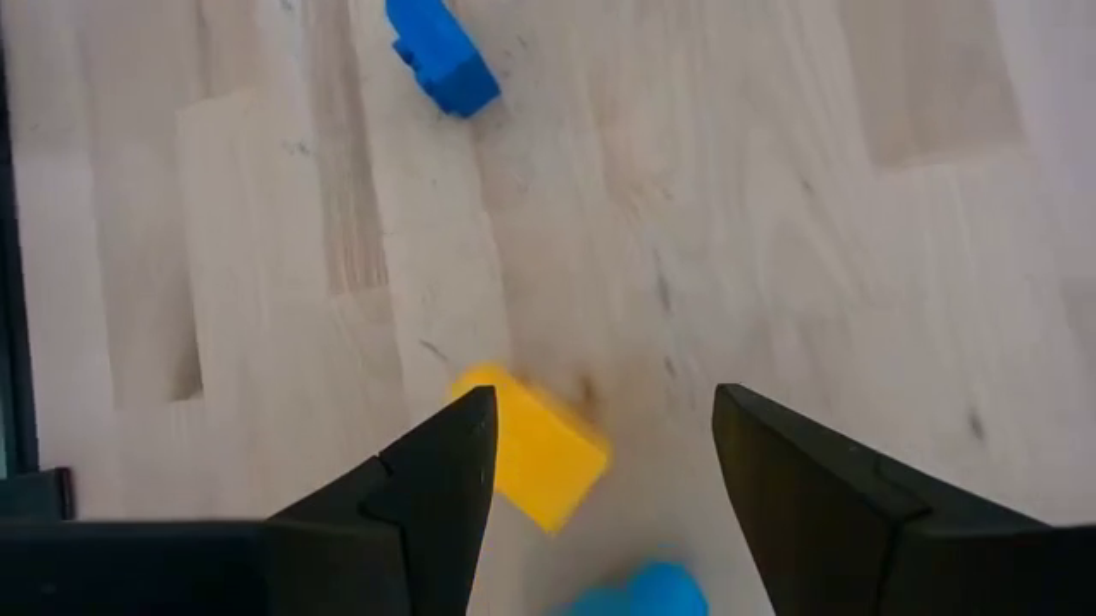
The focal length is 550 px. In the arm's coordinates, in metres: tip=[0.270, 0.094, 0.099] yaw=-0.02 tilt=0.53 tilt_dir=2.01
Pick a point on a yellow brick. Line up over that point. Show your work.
Yellow brick: pixel (553, 452)
Where the gripper would land: (645, 389)
Gap right in the image: about -0.027 m
Gap up in the image: about -0.020 m
Image right, in the arm's axes = (cos(yaw), sin(yaw)) = (cos(-0.02), sin(-0.02)) = (1.000, -0.020)
Image up, in the arm's axes = (-sin(yaw), cos(yaw)) = (0.020, 1.000)
Move = gap right * image right + gap up * image up = -0.027 * (1.000, -0.020) + (-0.020) * (0.020, 1.000) = (-0.027, -0.019) m
New position = tip + move = (0.270, 0.094) + (-0.027, -0.019) = (0.243, 0.075) m
Length of the move = sqrt((-0.027)^2 + (-0.019)^2) = 0.033 m
Already lined up (within 0.02 m)? 0.033 >= 0.02, so no
